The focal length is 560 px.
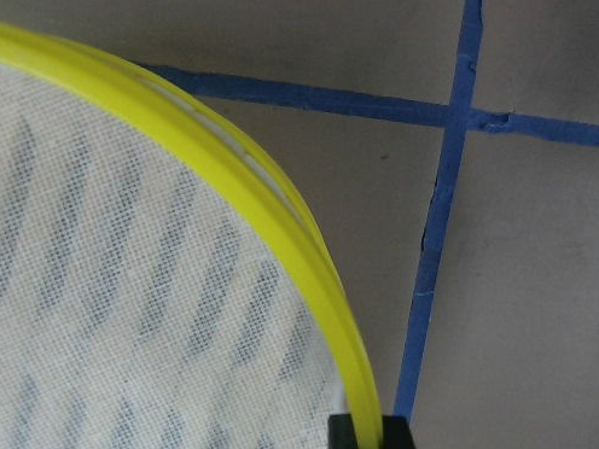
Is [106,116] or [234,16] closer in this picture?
[106,116]

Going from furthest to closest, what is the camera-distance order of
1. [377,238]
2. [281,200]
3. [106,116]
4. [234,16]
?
[377,238], [234,16], [106,116], [281,200]

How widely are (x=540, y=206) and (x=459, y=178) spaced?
0.043 meters

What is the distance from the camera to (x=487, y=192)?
0.259 meters

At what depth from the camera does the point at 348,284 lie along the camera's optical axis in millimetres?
264

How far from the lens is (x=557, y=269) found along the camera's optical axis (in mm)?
270

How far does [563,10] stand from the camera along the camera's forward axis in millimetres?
244

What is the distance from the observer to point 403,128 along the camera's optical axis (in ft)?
0.821

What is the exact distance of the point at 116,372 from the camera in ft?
0.571

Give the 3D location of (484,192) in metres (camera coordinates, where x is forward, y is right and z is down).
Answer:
(0.259, 0.086, -0.015)

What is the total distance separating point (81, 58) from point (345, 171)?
15.3 centimetres

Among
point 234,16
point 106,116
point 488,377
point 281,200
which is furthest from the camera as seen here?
point 488,377

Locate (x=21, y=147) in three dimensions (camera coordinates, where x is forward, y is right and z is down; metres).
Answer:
(0.157, -0.076, -0.021)

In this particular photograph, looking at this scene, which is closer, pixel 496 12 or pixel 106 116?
pixel 106 116

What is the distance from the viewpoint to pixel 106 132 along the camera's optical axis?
0.152 meters

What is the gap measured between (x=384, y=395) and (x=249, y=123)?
14.8cm

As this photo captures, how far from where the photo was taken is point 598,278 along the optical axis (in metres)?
0.273

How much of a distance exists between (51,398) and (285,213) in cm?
11.0

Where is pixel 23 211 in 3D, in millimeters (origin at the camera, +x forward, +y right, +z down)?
(164, -79, -4)

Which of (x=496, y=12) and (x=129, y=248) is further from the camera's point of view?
(x=496, y=12)

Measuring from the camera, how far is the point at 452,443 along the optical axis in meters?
0.287

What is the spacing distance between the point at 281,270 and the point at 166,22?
13.1 centimetres

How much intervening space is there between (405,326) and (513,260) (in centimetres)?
6.2
